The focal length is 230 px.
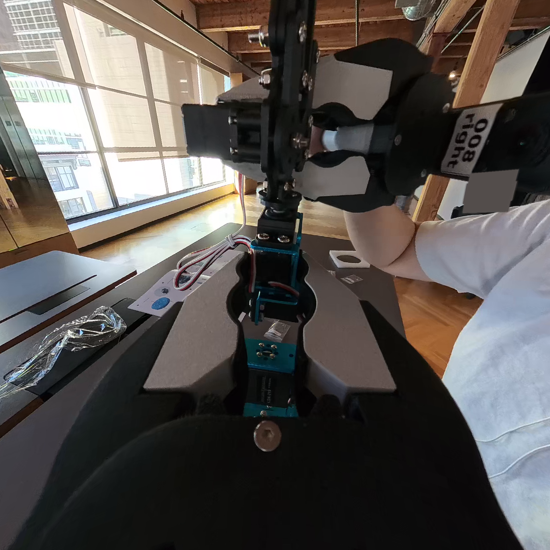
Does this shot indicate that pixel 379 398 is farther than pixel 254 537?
Yes

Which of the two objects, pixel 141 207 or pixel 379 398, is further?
pixel 141 207

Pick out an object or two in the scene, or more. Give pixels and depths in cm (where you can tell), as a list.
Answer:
- printed sheet [166,294]: 61.6 cm
- dark disc [349,259]: 87.3 cm
- small clear bag [278,330]
- white sleeve [476,267]: 30.6 cm
- dark table [378,300]

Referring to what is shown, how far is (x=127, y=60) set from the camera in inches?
135.13

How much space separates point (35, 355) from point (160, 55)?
17.764ft

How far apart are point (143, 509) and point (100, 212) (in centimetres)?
446.5

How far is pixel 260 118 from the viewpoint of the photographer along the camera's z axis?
0.08 meters

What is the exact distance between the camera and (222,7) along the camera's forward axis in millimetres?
4029

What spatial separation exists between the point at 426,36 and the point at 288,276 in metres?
5.73

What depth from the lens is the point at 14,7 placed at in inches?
88.92

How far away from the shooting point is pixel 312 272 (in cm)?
11.1

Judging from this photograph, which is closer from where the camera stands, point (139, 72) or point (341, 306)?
point (341, 306)

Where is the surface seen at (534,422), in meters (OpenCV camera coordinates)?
(0.232, 0.132, 0.207)

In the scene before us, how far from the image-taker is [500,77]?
409.0 centimetres

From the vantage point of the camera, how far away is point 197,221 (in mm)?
4536

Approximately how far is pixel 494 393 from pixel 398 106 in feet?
0.96

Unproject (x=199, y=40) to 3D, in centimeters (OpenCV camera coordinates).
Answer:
(-138.4, -432.0, 424.7)

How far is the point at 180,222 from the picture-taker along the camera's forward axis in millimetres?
4427
